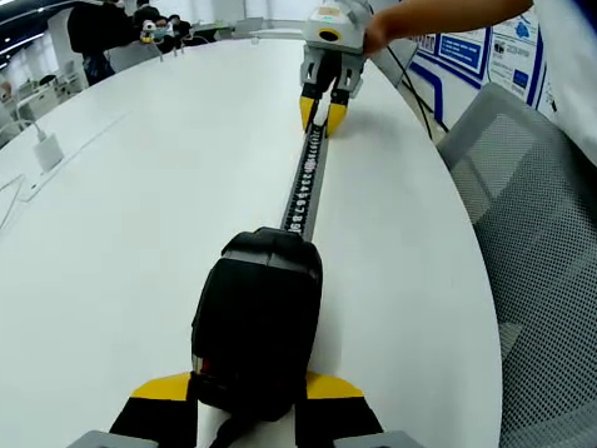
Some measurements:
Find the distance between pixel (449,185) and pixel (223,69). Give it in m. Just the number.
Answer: 0.703
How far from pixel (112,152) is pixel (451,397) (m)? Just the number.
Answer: 0.480
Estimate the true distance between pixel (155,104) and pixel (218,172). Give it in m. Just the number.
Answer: 0.341
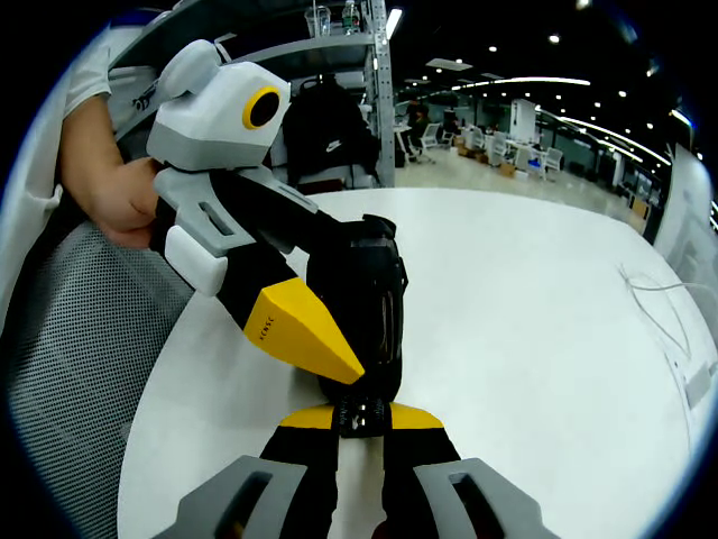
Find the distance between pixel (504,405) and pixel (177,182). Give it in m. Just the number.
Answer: 0.218
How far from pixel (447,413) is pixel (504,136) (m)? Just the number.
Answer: 3.873
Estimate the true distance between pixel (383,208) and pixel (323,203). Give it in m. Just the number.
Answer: 0.107
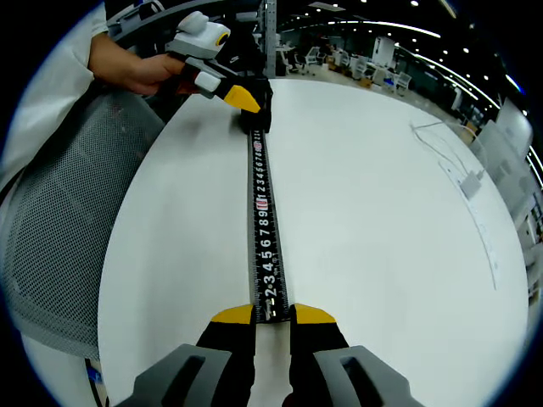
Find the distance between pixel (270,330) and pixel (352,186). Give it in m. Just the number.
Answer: 0.172
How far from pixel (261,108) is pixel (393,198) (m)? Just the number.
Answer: 0.212
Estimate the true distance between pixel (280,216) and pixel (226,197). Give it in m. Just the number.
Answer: 0.059
